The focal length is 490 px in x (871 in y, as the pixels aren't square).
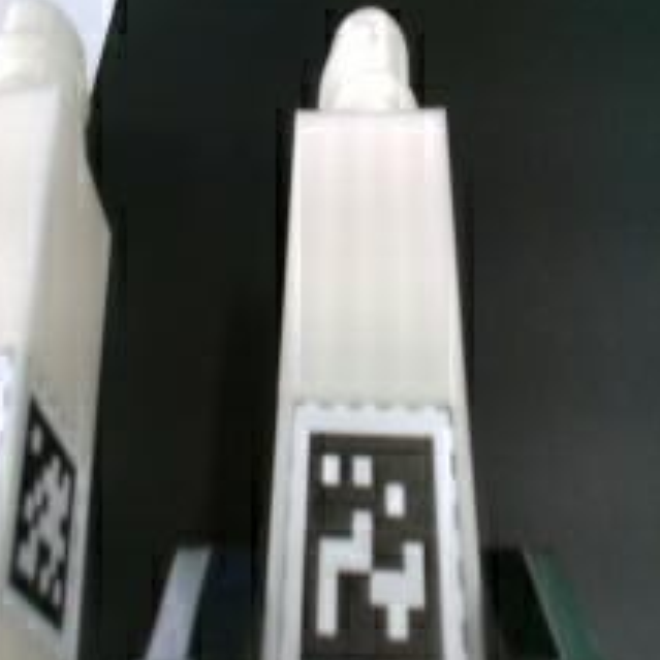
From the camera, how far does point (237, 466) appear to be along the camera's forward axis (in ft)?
0.36

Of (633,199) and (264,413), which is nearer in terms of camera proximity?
(264,413)

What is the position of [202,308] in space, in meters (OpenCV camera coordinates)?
(-0.032, -0.003, 0.124)

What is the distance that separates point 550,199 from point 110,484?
0.12 meters

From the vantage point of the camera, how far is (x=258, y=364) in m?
0.12

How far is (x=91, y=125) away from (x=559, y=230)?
0.13m

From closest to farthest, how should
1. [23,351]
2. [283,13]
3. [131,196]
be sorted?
[23,351] < [131,196] < [283,13]

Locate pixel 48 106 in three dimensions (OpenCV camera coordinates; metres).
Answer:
(-0.060, -0.027, 0.104)

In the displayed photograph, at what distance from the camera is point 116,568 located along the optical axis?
103mm

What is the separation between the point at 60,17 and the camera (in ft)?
0.42

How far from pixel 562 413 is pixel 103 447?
10.7 cm

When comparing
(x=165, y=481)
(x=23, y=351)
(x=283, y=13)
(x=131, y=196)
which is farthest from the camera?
(x=283, y=13)

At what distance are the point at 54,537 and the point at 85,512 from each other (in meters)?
0.01

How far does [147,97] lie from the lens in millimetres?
147

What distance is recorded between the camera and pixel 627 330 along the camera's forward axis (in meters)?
0.12

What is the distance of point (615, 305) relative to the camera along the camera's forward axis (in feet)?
0.41

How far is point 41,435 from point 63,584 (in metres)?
0.02

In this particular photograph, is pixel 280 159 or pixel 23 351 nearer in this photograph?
pixel 23 351

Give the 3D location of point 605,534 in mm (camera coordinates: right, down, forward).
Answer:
(60, 25, 107)

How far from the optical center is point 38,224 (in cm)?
9.4

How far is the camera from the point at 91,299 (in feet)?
0.38

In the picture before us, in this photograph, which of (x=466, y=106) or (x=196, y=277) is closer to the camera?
(x=196, y=277)
